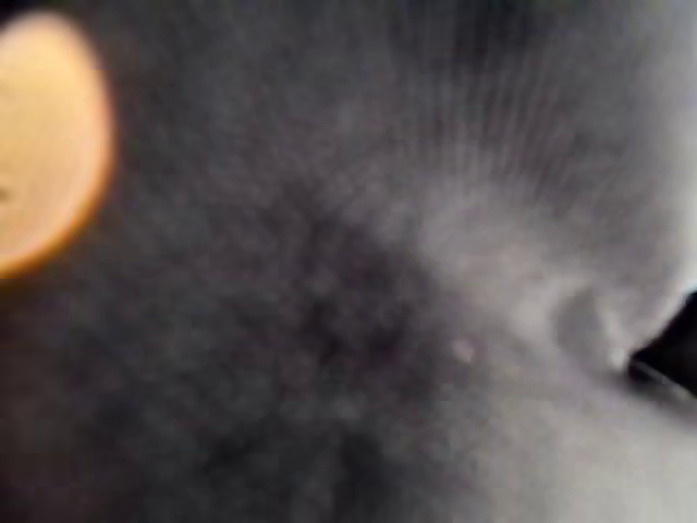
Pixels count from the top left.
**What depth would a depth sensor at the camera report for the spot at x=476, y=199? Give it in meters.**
0.067m

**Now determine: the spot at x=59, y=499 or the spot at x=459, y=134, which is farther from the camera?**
The spot at x=59, y=499

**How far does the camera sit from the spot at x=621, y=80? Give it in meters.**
0.072m

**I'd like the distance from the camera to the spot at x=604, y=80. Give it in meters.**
0.071m

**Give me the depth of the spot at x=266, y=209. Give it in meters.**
0.062m

